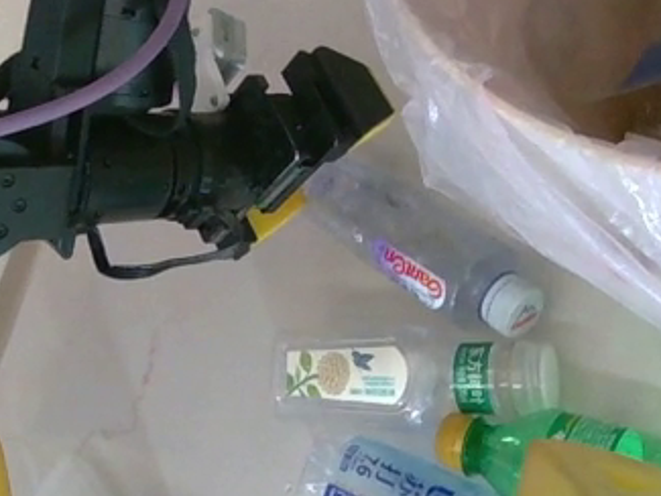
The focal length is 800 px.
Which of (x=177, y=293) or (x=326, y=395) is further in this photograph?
(x=177, y=293)

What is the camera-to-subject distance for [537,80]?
31.4 cm

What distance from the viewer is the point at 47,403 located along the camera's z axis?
0.690 meters

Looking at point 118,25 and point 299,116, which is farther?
point 299,116

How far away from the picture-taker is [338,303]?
55.6 cm

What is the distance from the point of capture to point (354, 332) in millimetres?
543

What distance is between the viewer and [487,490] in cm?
41.9

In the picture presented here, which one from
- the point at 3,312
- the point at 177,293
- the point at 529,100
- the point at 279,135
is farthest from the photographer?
the point at 3,312

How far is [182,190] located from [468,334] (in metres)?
0.204

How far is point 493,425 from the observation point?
44.1 cm

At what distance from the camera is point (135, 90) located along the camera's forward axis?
351 mm

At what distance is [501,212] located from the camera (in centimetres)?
23.5

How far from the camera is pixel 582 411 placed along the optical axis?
0.450m

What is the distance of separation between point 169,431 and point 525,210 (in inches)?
17.79

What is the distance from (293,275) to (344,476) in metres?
0.174

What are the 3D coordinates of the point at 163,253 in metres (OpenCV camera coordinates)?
(-0.141, 0.004, 0.667)

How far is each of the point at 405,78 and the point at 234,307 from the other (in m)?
0.371

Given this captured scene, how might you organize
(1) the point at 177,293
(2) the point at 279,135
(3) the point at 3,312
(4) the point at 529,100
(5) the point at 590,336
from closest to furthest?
(4) the point at 529,100, (2) the point at 279,135, (5) the point at 590,336, (1) the point at 177,293, (3) the point at 3,312

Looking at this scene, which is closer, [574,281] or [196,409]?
[574,281]

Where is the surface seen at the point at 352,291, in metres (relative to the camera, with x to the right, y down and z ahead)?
(0.014, 0.029, 0.553)

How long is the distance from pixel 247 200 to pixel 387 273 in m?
0.105

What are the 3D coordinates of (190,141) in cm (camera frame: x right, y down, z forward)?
(-7.0, -5.3, 39.2)

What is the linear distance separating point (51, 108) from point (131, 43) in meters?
0.047
